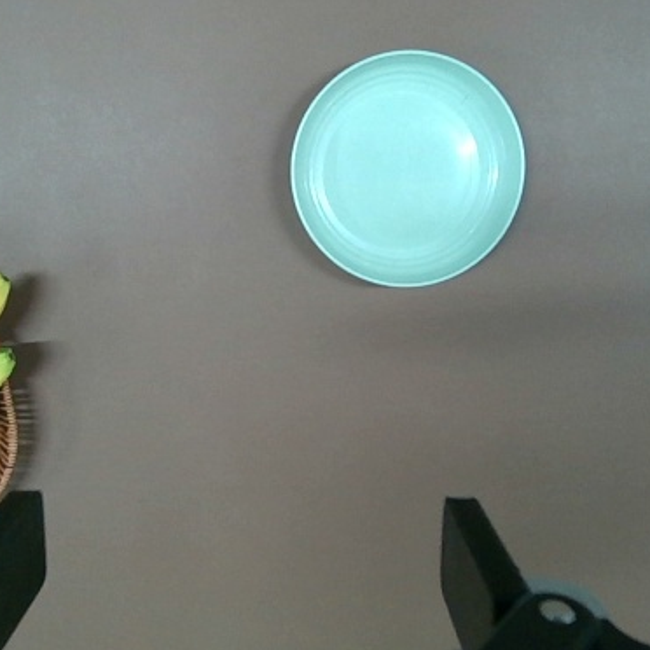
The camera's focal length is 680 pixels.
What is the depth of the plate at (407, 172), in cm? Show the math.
Physical span: about 20.0 cm
Opposite edges: (290, 168), (525, 168)
Span in pixels = 525 - 290 = 235 px
Depth = focal length * physical span / span in pixels = 680 * 20.0 / 235 = 57.9 cm
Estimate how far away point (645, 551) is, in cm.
65.1
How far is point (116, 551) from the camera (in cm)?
64.9
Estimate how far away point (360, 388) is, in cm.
62.6
